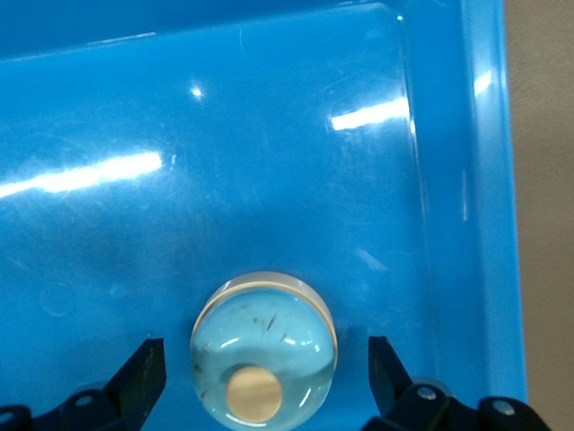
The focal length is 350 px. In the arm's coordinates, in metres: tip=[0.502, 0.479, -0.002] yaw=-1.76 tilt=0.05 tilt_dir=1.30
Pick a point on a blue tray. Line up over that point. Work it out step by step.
Blue tray: pixel (489, 180)
Going straight down, the gripper lands at: (266, 343)
Offset right in the picture ≈ 0.084 m
Offset up in the picture ≈ 0.076 m
Picture right, in the arm's axes = (cos(yaw), sin(yaw)) = (cos(-1.76), sin(-1.76)) = (-0.188, -0.982)
Picture up, in the arm's axes = (-sin(yaw), cos(yaw)) = (0.982, -0.188)
Move = offset right × picture right + offset up × picture up = 0.084 × (-0.188, -0.982) + 0.076 × (0.982, -0.188) = (0.059, -0.097) m
Goal = tip + move = (0.502, 0.479) + (0.059, -0.097) = (0.561, 0.382) m
Distance to move = √(0.059² + (-0.097)²) = 0.114 m
Already lined up (within 0.02 m)? 0.114 ≥ 0.02, so no
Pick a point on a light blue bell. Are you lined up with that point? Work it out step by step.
Light blue bell: pixel (269, 324)
Going straight down, the gripper lands at: (266, 343)
Offset right in the picture ≈ 0.006 m
Offset up in the picture ≈ 0.023 m
Picture right, in the arm's axes = (cos(yaw), sin(yaw)) = (cos(-1.76), sin(-1.76)) = (-0.188, -0.982)
Picture up, in the arm's axes = (-sin(yaw), cos(yaw)) = (0.982, -0.188)
Move = offset right × picture right + offset up × picture up = 0.006 × (-0.188, -0.982) + 0.023 × (0.982, -0.188) = (0.021, -0.010) m
Goal = tip + move = (0.502, 0.479) + (0.021, -0.010) = (0.523, 0.469) m
Distance to move = √(0.021² + (-0.010)²) = 0.023 m
Lined up (within 0.02 m)? 0.023 ≥ 0.02, so no
